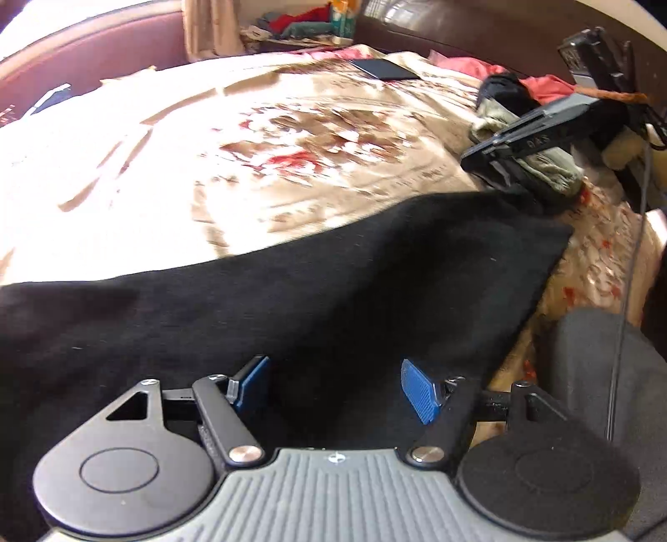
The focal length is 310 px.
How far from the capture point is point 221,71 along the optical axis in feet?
2.185

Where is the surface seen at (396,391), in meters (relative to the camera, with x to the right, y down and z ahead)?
(0.038, 0.063, 0.181)

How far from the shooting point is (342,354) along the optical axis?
7.22 inches

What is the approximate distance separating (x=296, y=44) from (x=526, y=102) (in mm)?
1348

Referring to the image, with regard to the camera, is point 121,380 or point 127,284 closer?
point 121,380

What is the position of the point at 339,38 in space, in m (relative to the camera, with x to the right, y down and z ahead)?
(0.036, -1.382, 1.307)

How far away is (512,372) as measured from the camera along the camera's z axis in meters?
0.220

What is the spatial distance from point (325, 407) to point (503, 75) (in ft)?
2.794

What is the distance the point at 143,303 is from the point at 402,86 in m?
0.900

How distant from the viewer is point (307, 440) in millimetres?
156

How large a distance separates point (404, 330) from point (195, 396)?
0.151 meters

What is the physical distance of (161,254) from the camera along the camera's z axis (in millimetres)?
230

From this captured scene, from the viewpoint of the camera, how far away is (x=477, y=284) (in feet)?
0.779

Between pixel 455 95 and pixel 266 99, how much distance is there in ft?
1.810

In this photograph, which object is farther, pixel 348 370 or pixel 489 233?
pixel 489 233

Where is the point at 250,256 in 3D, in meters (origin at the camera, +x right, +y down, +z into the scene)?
(-0.060, -0.024, 0.218)

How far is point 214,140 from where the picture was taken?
0.372 meters

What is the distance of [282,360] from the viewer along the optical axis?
6.68 inches

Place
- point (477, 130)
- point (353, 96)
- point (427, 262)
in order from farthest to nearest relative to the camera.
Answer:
point (353, 96)
point (477, 130)
point (427, 262)

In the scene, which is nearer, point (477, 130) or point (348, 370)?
point (348, 370)

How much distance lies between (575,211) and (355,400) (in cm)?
55.4

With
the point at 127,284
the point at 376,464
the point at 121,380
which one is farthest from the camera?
the point at 127,284

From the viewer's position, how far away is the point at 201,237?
9.80 inches
